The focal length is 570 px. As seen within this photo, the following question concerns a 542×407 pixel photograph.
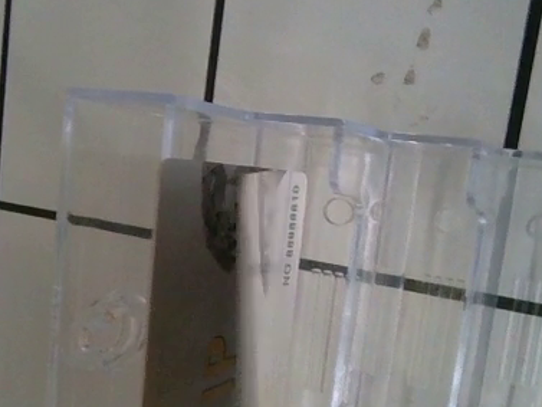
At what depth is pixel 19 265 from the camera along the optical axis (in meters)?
0.238

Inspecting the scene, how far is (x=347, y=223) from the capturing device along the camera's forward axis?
187 millimetres

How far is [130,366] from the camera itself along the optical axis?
0.218 metres

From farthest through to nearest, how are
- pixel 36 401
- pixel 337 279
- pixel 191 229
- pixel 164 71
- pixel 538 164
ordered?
pixel 36 401 → pixel 164 71 → pixel 337 279 → pixel 538 164 → pixel 191 229

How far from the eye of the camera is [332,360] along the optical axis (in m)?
0.188

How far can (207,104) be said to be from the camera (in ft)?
0.669

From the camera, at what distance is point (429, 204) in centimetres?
17.8

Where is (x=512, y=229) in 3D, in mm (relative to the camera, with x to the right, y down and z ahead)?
(70, 8, 170)

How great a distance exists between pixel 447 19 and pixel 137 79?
0.363 ft

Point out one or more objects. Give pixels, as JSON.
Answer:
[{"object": "clear organiser", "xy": [429, 296]}]

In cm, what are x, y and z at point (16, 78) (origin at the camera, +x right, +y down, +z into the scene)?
(-10.7, -5.3, 23.7)

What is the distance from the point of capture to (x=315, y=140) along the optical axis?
19.0cm

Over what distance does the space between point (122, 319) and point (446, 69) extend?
0.147 m

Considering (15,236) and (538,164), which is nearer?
(538,164)

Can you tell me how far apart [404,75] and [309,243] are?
0.061 m

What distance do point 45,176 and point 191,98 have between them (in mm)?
74

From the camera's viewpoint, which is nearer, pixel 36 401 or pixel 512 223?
pixel 512 223

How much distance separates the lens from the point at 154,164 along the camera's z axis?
0.699 ft
